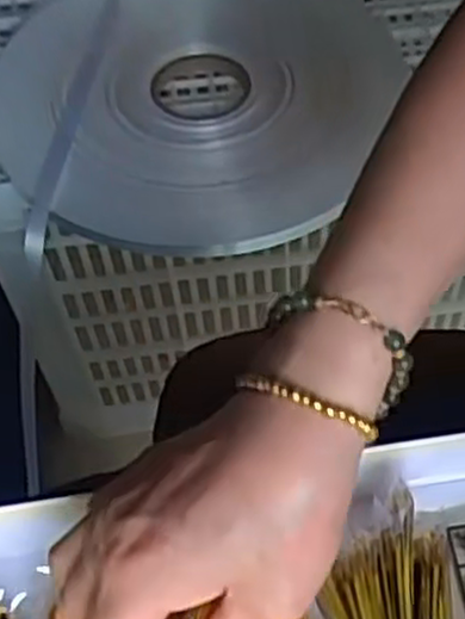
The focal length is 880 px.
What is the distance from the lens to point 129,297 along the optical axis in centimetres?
90.2

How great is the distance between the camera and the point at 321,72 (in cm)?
84.5

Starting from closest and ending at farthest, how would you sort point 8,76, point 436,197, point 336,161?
1. point 436,197
2. point 336,161
3. point 8,76

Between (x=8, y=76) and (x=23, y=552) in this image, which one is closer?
(x=23, y=552)

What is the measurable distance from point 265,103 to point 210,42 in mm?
92

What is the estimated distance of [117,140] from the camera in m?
0.772

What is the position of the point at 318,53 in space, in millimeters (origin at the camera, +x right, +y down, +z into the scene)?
(84, -242, 864)

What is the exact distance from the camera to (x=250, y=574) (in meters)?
0.261

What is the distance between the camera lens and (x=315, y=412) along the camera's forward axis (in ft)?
0.860

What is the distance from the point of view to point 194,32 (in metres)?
0.855

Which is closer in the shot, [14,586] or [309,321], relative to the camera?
[309,321]

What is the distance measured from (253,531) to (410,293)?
8.9 centimetres

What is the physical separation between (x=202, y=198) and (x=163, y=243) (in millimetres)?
51

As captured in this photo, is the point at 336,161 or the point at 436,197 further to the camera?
the point at 336,161

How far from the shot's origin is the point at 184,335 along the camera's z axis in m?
0.963

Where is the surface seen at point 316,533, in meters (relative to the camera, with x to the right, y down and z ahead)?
(0.025, 0.068, 0.260)

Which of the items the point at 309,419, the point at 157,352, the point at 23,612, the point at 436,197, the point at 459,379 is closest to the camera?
the point at 309,419

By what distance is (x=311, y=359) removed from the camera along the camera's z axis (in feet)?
0.901

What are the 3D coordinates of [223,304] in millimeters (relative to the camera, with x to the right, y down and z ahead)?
(-8, -4, 927)

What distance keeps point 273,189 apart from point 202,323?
0.259 metres

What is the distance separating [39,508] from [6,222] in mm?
483

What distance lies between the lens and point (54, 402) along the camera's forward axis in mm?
1034

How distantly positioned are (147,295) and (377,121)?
0.281m
